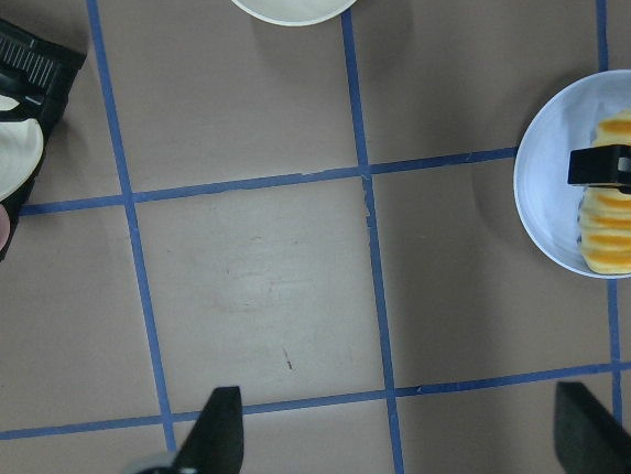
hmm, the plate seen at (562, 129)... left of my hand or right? right
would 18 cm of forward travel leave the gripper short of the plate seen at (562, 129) yes
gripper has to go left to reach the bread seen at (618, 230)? no
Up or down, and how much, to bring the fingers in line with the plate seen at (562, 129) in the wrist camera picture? up 9.9 cm
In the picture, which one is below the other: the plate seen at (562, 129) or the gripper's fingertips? the gripper's fingertips
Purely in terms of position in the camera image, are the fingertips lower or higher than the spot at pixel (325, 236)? lower
